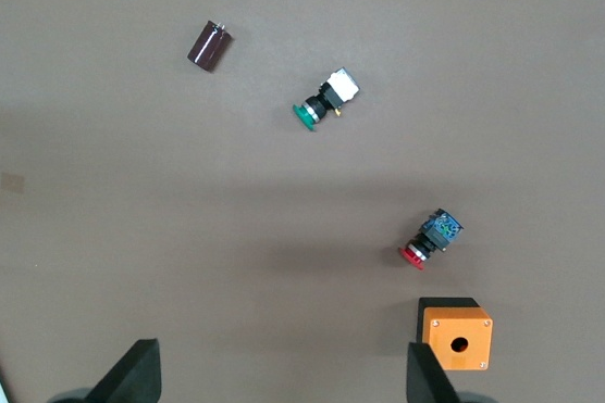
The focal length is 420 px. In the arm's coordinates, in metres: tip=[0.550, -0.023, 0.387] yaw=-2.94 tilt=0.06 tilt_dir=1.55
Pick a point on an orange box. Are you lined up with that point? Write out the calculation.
Orange box: pixel (458, 336)
Spot straight below the gripper: (307, 193)
Error right in the picture ≈ 0.189 m
Error up in the picture ≈ -0.177 m
Picture right, in the arm's axes = (cos(yaw), sin(yaw)) = (cos(-2.94), sin(-2.94)) = (-0.980, -0.200)
Picture up, in the arm's axes = (-sin(yaw), cos(yaw)) = (0.200, -0.980)
Move = error right · picture right + error up · picture up = 0.189 · (-0.980, -0.200) + (-0.177) · (0.200, -0.980) = (-0.221, 0.136) m
New position = tip + move = (0.550, -0.023) + (-0.221, 0.136) = (0.329, 0.113) m
Distance to move = √((-0.221)² + 0.136²) = 0.259 m
Lined up (within 0.02 m)? 0.259 ≥ 0.02, so no
